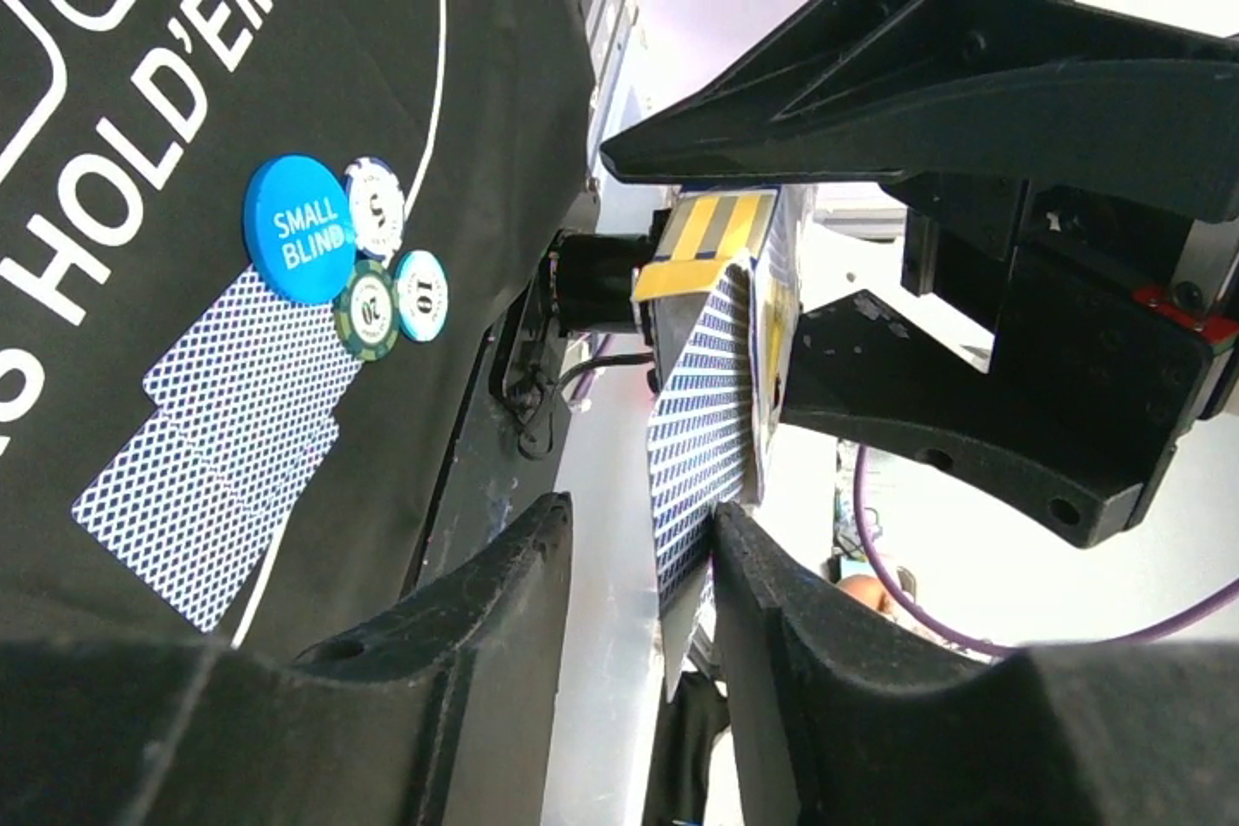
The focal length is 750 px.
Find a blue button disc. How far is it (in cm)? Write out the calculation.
Position in the image: (300, 233)
Opposite edges: (281, 157), (317, 303)
Span in the image = sqrt((317 - 281)^2 + (303 - 157)^2) = 150 px
Actual span: about 4.9 cm
Depth = focal length * actual span / span in the image = 750 * 4.9 / 150 = 24.5 cm
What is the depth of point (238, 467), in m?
0.24
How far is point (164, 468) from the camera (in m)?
0.21
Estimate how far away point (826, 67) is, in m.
0.16
